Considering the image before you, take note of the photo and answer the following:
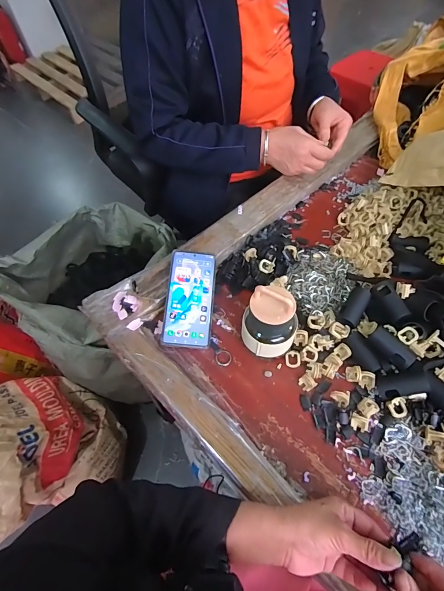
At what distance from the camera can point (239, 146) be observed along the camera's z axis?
0.600 m

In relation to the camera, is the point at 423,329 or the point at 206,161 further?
the point at 206,161

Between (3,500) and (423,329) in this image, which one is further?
(3,500)

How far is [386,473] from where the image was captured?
40.3 centimetres

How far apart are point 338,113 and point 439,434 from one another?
1.953 feet

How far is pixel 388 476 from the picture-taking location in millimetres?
400

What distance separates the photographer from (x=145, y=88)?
1.839 ft

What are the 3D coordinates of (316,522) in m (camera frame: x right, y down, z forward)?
(0.090, 0.218, 0.308)

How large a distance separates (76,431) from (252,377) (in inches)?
22.21

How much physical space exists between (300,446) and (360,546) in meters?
0.140

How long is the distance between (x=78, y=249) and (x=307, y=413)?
817 mm

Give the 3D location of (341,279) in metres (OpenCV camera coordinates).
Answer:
(0.203, -0.028, 0.547)

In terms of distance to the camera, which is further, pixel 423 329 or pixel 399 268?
pixel 399 268

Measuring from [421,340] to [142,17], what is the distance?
24.81 inches

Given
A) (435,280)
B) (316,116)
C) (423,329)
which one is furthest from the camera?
(316,116)

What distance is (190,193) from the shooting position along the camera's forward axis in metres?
0.781

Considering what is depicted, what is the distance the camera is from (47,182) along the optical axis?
82.15 inches

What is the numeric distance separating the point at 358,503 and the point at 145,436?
2.766ft

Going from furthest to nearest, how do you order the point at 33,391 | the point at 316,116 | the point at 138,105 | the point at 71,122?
the point at 71,122 → the point at 33,391 → the point at 316,116 → the point at 138,105

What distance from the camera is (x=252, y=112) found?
64.1cm

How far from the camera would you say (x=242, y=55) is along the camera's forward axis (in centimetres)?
56.1

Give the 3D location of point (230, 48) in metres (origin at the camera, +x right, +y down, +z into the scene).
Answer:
(0.015, -0.420, 0.546)

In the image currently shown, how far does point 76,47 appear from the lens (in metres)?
0.763
